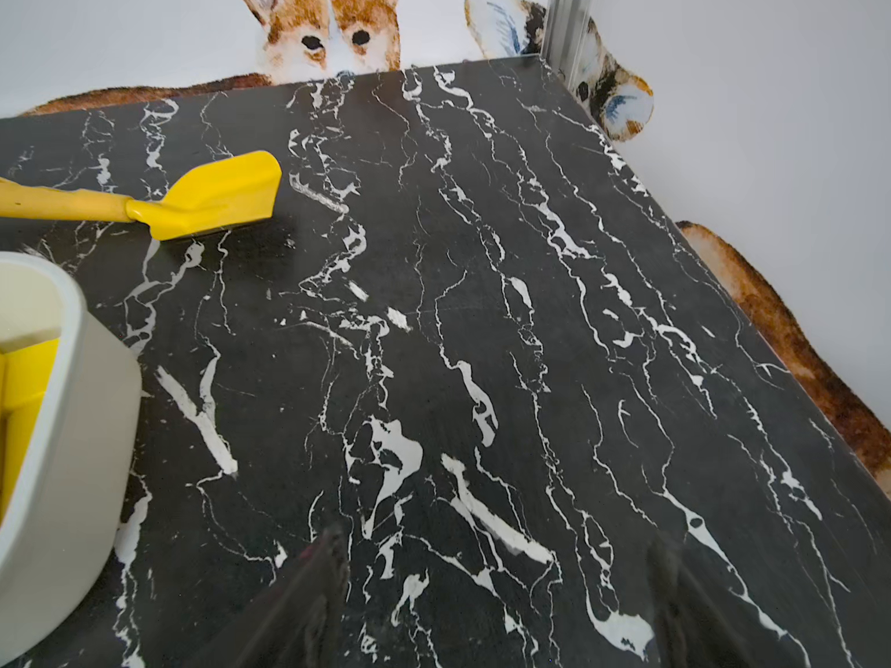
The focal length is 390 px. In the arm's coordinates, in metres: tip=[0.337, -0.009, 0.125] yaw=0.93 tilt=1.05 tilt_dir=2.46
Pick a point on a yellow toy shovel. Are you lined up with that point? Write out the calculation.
Yellow toy shovel: pixel (205, 201)
Spot straight below the gripper: (482, 575)
Gap right in the picture ~ -0.198 m
Gap up in the picture ~ 0.203 m
Picture right, in the arm's axes = (cos(yaw), sin(yaw)) = (cos(0.93), sin(0.93)) = (0.598, 0.802)
Picture up, in the arm's axes = (-sin(yaw), cos(yaw)) = (-0.802, 0.598)
Move = gap right * picture right + gap up * picture up = -0.198 * (0.598, 0.802) + 0.203 * (-0.802, 0.598) = (-0.281, -0.037) m
Target = tip + move = (0.337, -0.009) + (-0.281, -0.037) = (0.056, -0.046) m
Distance to move = sqrt((-0.281)**2 + (-0.037)**2) = 0.283 m
Lined up (within 0.02 m)? 0.283 >= 0.02, so no
